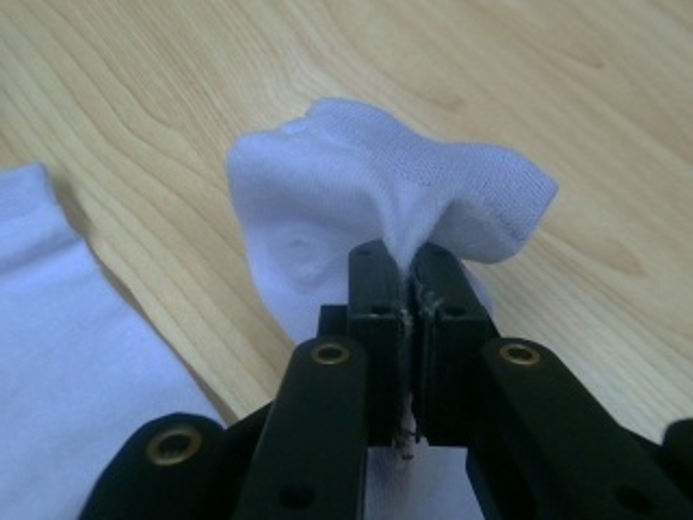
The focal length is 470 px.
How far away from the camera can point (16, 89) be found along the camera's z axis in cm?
18.6

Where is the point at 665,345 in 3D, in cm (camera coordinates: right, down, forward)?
(10.9, 2.9, 15.9)

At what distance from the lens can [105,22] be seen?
0.198 metres

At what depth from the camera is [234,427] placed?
6.5 centimetres

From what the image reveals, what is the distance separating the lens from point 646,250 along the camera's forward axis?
0.171 meters

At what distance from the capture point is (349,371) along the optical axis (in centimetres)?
6.7

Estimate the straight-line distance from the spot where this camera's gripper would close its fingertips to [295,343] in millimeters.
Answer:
48

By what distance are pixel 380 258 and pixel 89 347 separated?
109 millimetres

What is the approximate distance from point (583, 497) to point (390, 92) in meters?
0.170

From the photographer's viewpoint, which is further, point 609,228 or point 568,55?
point 568,55

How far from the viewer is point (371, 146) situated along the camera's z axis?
101 millimetres

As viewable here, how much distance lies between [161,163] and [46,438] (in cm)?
9.9

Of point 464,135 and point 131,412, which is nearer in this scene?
point 131,412

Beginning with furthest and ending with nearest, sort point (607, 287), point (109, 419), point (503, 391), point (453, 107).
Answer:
point (453, 107) → point (607, 287) → point (109, 419) → point (503, 391)

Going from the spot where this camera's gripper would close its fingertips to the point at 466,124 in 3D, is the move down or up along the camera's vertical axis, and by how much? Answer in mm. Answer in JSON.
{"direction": "up", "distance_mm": 60}

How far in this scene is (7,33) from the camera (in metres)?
0.195

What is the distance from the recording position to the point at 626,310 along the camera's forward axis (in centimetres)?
16.3

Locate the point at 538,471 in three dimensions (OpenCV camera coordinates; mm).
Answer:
(22, 24, 54)

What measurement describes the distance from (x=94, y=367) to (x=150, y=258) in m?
0.039

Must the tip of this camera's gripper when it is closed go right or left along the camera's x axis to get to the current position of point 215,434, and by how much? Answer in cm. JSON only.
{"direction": "left", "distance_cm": 2.6}

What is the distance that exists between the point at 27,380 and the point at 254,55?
0.476ft

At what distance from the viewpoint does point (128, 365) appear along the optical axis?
0.149 meters

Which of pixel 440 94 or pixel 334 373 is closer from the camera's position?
pixel 334 373

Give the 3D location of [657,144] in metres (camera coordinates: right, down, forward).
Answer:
(0.124, -0.046, 0.186)

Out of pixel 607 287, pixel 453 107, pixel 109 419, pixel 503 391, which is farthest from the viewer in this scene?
pixel 453 107

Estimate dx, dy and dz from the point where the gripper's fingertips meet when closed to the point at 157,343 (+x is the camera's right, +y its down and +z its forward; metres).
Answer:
(-0.071, 0.021, 0.040)
